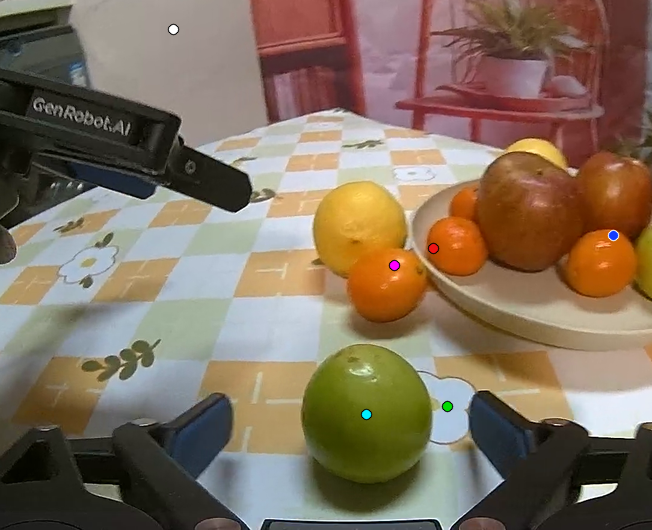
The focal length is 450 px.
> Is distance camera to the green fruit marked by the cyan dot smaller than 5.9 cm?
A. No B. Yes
A. No
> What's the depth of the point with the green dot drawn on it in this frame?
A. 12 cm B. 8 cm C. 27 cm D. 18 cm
D. 18 cm
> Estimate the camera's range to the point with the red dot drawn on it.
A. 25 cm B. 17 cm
A. 25 cm
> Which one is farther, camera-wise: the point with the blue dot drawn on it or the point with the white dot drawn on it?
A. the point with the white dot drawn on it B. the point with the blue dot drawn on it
A. the point with the white dot drawn on it
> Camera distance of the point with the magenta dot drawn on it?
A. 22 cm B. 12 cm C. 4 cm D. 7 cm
A. 22 cm
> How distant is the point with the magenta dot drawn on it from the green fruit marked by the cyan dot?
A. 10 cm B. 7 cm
A. 10 cm
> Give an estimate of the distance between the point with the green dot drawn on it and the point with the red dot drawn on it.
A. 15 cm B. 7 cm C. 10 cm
C. 10 cm
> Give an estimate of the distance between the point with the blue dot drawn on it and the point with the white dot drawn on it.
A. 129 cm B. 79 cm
A. 129 cm
